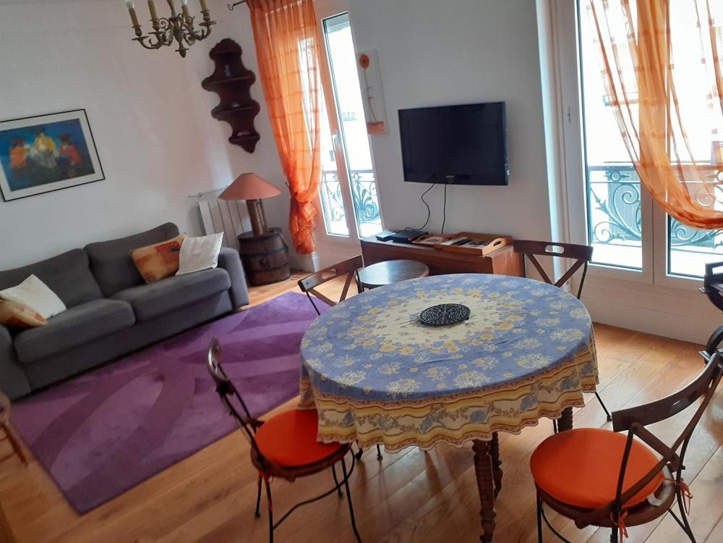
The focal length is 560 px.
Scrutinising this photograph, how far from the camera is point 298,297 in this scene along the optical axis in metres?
5.03

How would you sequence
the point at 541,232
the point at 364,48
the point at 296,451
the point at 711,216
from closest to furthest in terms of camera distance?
1. the point at 296,451
2. the point at 711,216
3. the point at 541,232
4. the point at 364,48

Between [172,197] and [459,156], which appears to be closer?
[459,156]

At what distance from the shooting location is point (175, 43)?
5.30 metres

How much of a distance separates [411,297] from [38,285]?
3237 mm

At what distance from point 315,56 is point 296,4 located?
0.43 meters

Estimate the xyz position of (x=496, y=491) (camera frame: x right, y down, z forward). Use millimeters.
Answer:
(556, 908, 2307)

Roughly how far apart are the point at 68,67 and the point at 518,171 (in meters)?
3.82

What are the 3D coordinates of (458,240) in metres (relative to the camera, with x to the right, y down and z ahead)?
(0.69, -0.22, 3.96)

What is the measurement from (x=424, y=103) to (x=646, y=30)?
164 cm

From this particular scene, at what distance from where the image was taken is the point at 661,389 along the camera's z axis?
284 cm

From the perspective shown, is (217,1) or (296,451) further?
(217,1)

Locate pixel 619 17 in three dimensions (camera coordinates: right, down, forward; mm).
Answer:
(1337, -1315, 2895)

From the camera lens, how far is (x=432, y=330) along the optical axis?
216 centimetres

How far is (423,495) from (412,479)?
0.40 ft

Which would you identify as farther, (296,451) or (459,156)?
(459,156)

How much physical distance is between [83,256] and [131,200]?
760 mm

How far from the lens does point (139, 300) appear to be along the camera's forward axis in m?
4.35

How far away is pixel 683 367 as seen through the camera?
9.88ft

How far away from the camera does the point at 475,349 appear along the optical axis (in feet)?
6.43

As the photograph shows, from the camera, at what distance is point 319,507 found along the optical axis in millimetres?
2445

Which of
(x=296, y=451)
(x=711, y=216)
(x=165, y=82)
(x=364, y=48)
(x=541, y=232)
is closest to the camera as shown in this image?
(x=296, y=451)

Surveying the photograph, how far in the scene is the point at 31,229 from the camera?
4707 millimetres
